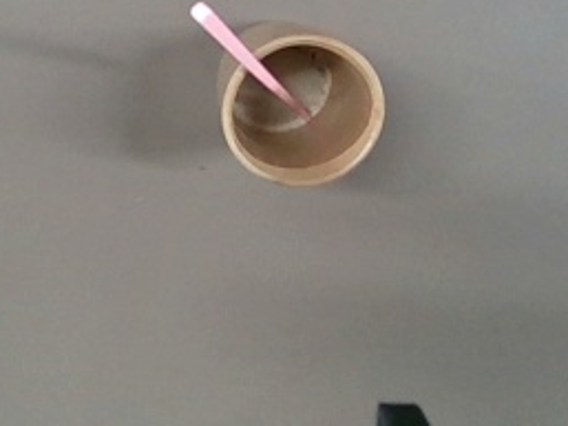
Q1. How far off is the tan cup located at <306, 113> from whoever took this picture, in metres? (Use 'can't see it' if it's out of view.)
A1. 0.549 m

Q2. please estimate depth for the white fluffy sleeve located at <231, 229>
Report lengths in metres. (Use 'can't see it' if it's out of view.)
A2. can't see it

